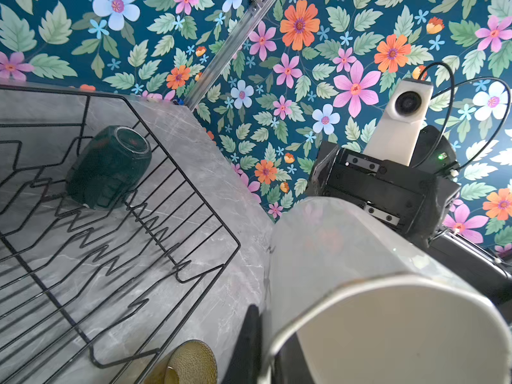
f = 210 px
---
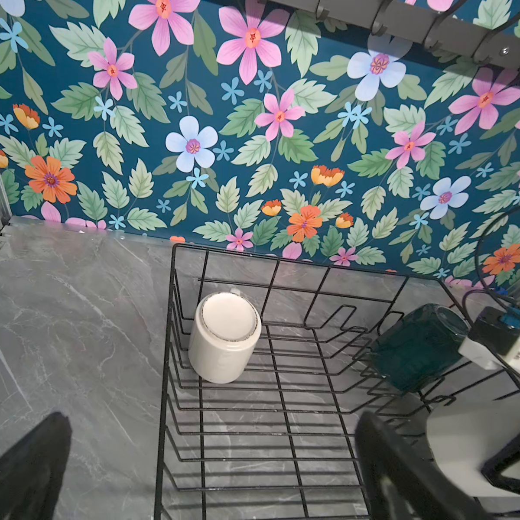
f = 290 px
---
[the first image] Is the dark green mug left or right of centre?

left

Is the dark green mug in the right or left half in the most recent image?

right

